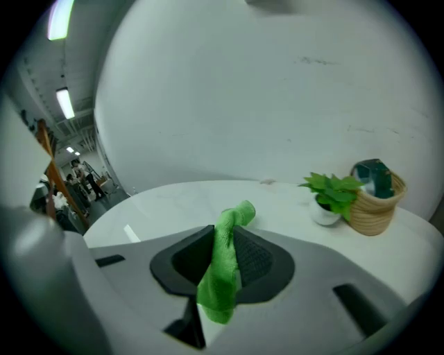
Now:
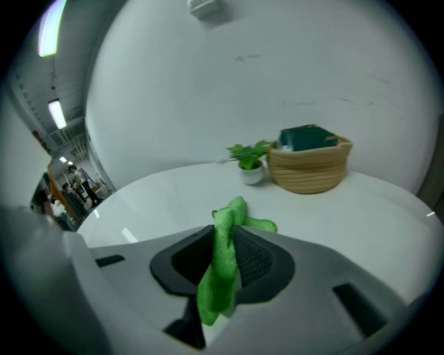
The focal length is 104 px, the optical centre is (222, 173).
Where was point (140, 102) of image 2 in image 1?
[162, 94]
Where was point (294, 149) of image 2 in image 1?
[376, 192]
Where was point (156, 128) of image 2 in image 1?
[181, 128]
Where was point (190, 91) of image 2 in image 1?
[241, 87]
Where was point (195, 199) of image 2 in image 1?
hidden
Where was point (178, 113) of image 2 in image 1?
[218, 113]
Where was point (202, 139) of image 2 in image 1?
[248, 151]
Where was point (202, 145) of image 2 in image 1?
[246, 158]
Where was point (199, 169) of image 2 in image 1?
[241, 190]
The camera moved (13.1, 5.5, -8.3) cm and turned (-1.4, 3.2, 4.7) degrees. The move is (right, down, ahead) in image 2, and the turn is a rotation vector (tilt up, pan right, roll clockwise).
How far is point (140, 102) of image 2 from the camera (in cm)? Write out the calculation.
Same point in image 1: (162, 94)
Lens distortion: too large to triangulate
Depth by eye: about 39.9 cm
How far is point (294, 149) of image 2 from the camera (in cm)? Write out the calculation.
Same point in image 1: (376, 192)
Lens distortion: too large to triangulate
Depth by eye: about 16.8 cm
